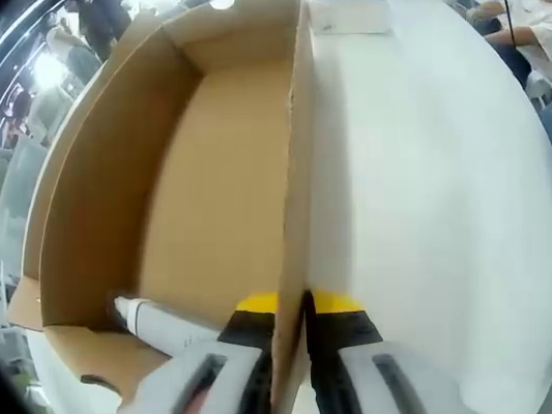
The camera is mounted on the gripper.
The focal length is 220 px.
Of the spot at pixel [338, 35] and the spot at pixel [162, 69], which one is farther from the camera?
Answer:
the spot at pixel [338, 35]
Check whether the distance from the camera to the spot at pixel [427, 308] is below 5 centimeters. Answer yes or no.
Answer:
no
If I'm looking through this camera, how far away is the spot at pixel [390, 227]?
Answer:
12.8 centimeters
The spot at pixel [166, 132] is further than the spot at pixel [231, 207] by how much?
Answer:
3.9 centimeters
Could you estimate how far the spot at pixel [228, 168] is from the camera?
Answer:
16.8 centimeters
